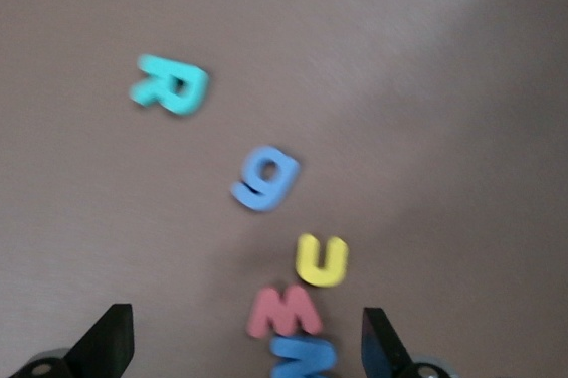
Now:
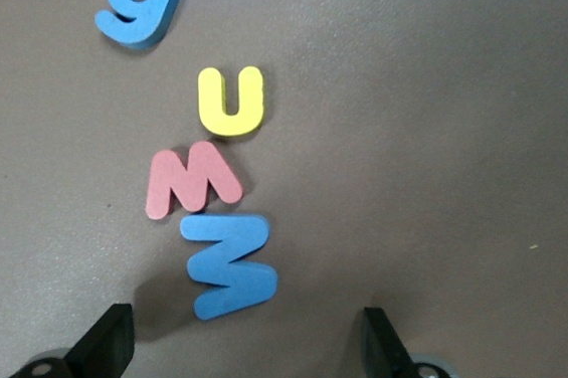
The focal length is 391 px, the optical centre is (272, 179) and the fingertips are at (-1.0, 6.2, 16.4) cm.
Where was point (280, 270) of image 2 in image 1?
out of view
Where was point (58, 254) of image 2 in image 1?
[171, 348]
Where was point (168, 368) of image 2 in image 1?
out of view
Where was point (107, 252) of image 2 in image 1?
[210, 352]
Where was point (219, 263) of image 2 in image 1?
[296, 375]
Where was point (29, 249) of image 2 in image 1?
[149, 341]
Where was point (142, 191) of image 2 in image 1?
[245, 313]
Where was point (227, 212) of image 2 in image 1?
[307, 339]
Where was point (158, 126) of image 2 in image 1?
[263, 266]
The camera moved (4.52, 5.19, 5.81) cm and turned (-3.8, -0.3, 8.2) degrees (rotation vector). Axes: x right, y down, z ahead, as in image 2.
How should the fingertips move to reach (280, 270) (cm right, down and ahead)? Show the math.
In image 1: out of view, so can't triangulate
Depth by eye ≈ 14.6 cm
Right of the camera = (x - centre x) * depth / focal length = (280 - 272) * 14.6 / 391 = 0.3 cm
Down from the camera = (y - centre y) * depth / focal length = (270 - 179) * 14.6 / 391 = 3.4 cm
From the fingertips = (right, down, depth) - fingertips = (0.3, 3.4, 14.6) - (-1.0, 6.2, 16.4) = (1.3, -2.8, -1.8) cm
Is that point where the fingertips would close? no
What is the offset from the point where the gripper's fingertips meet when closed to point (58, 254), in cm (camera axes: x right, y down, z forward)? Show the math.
In image 1: (171, 348)
Lens distortion: small
Corrected for the turn = (171, 348) rotated by (3.8, 0.3, -8.2) degrees = (198, 330)
Disparity in x = 198 - 58 = 140 px
Pixels from centre = 198 - 272 = -74 px
Depth = (focal length * move right - pixels from centre * move ahead) / disparity = (391 * 4.52 - (-74) * 5.81) / 140 = (1767.32 - (-429.94)) / 140 = 2197.26 / 140 = 15.7 cm
Right of the camera = (x - centre x) * depth / focal length = (58 - 272) * 15.7 / 391 = -8.6 cm
Down from the camera = (y - centre y) * depth / focal length = (254 - 179) * 15.7 / 391 = 3.0 cm
From the fingertips = (right, down, depth) - fingertips = (-8.6, 3.0, 15.7) - (-1.0, 6.2, 16.4) = (-7.6, -3.2, -0.7) cm
Is that point where the fingertips would close? no
